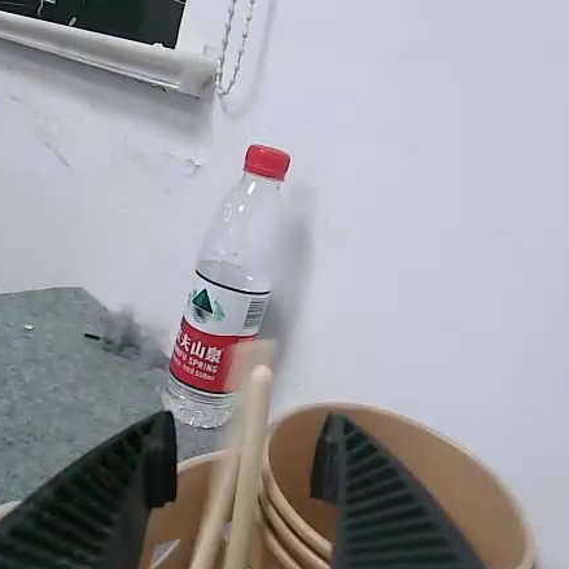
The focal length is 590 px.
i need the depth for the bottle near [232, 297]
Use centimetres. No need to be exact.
42 centimetres
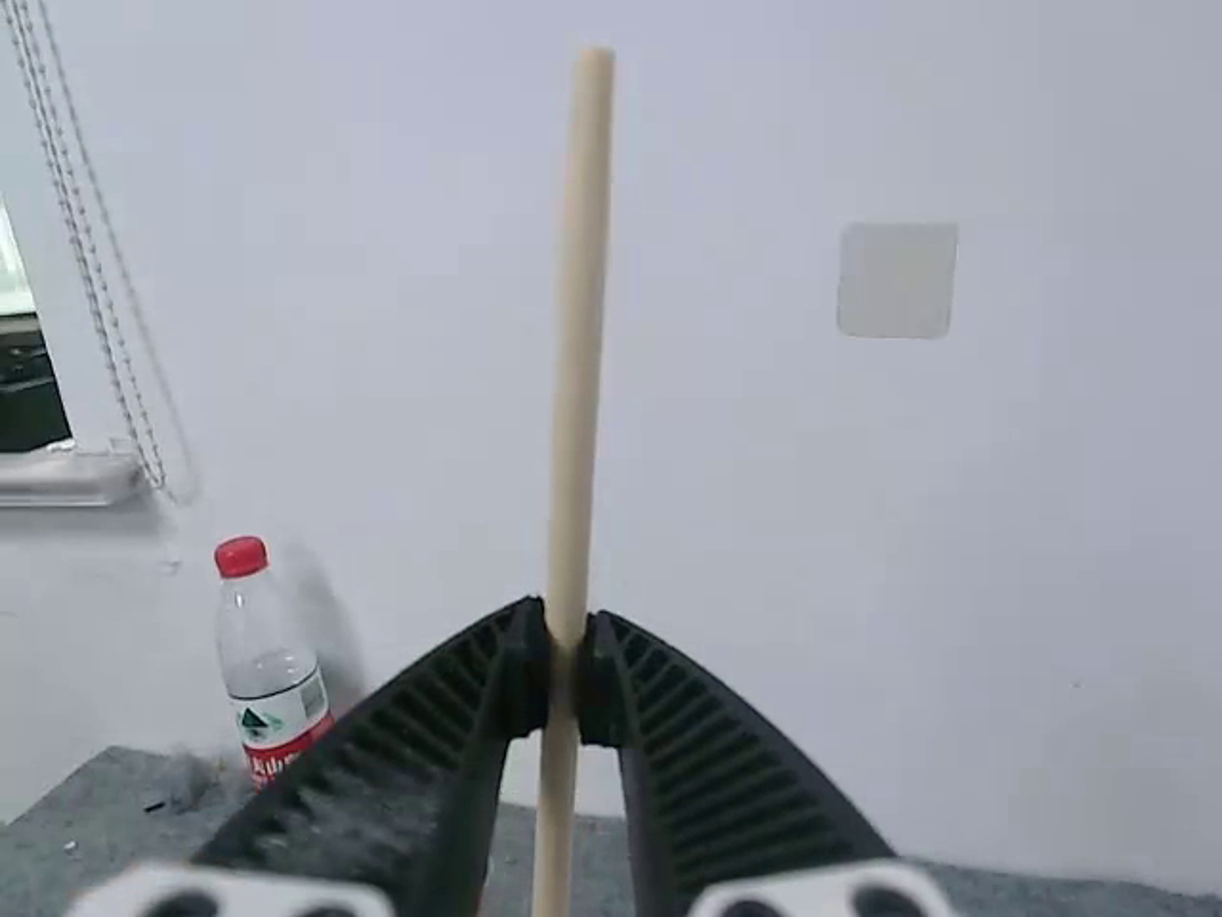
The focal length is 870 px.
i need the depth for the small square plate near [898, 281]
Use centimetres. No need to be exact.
43 centimetres
